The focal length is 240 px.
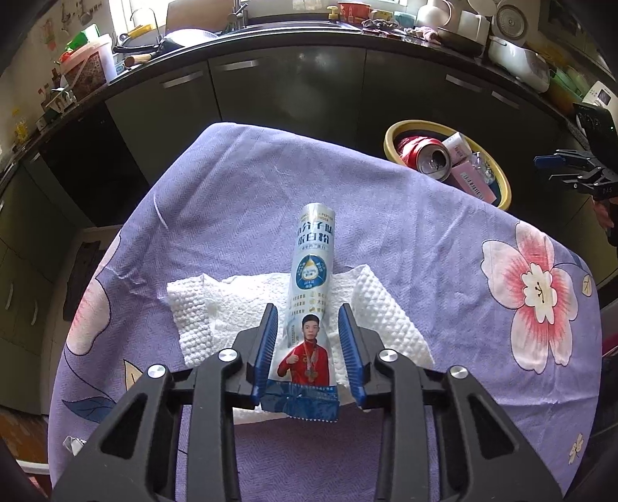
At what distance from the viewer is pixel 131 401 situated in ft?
0.157

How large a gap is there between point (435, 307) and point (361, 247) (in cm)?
6.8

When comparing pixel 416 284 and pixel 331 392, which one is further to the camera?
pixel 416 284

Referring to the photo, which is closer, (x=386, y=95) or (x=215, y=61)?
(x=215, y=61)

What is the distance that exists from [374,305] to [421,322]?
0.157 ft

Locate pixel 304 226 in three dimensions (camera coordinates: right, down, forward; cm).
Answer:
(-0.2, -1.6, 14.0)

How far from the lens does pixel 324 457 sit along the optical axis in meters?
0.097

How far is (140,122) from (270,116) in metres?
0.445

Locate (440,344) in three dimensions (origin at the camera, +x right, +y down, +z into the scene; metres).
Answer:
(0.085, 0.058, 0.128)

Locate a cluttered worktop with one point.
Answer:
(348, 43)

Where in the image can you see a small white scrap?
(73, 444)

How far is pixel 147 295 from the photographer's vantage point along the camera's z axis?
144mm

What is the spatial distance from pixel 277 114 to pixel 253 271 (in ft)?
1.979

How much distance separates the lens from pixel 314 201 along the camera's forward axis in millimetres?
187

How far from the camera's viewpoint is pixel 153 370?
2.52 inches

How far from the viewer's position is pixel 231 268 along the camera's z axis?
15.8 centimetres

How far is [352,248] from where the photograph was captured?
0.544ft

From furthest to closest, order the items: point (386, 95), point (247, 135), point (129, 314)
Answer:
1. point (386, 95)
2. point (247, 135)
3. point (129, 314)

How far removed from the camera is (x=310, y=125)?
24.68 inches

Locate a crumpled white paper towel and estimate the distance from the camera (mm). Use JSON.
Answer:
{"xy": [240, 309], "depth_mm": 134}

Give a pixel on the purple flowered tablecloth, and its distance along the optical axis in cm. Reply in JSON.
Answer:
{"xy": [406, 239], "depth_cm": 17.0}
